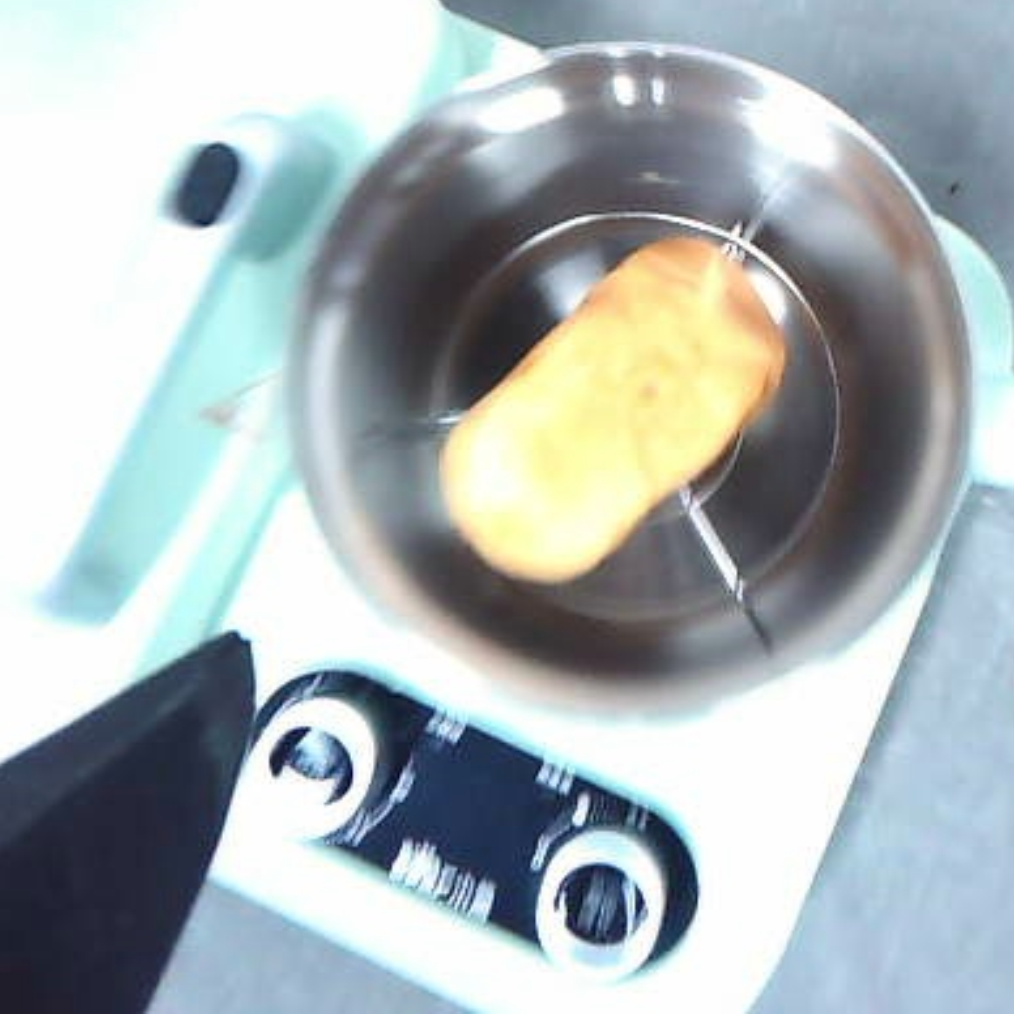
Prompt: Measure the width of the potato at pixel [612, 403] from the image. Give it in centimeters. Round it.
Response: 5 centimeters

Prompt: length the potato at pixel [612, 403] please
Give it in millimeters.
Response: 88 millimeters

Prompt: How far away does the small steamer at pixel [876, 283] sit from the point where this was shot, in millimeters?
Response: 263 millimeters

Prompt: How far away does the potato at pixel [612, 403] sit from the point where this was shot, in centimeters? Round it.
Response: 26 centimeters

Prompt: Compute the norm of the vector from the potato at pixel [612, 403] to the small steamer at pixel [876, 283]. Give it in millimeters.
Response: 65 millimeters

